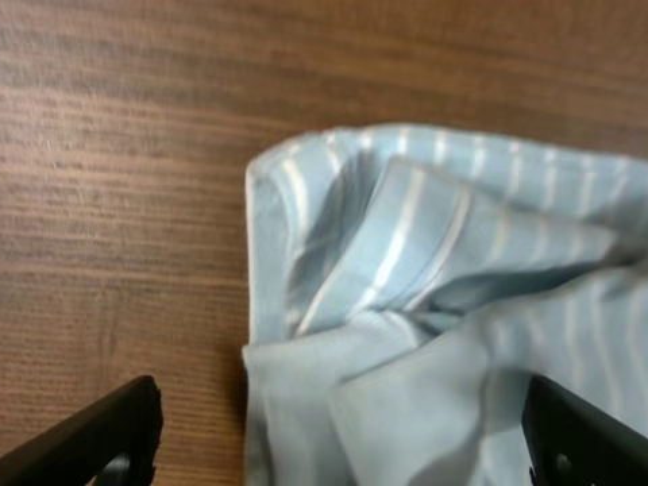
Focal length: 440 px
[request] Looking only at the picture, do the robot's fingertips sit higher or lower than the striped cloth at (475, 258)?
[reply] lower
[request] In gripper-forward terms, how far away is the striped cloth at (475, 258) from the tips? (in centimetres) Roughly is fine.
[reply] ~3 centimetres
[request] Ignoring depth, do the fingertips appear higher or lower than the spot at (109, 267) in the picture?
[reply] lower
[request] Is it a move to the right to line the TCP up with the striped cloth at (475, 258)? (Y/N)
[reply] Y
